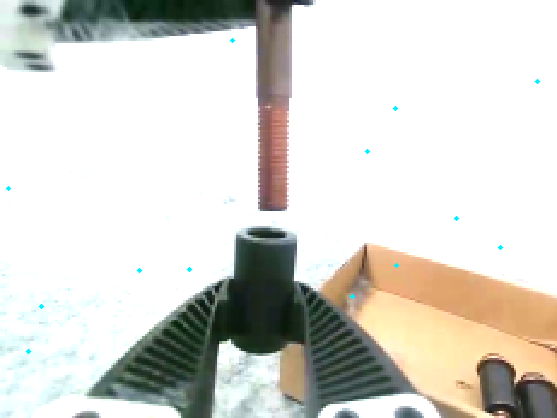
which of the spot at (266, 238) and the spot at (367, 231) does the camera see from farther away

The spot at (367, 231)

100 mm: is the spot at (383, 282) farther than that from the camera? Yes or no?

Yes

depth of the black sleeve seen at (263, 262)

114 mm

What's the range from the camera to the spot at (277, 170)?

107 mm

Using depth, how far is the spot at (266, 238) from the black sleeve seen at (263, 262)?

13 mm

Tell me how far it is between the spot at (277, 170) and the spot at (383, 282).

274 mm

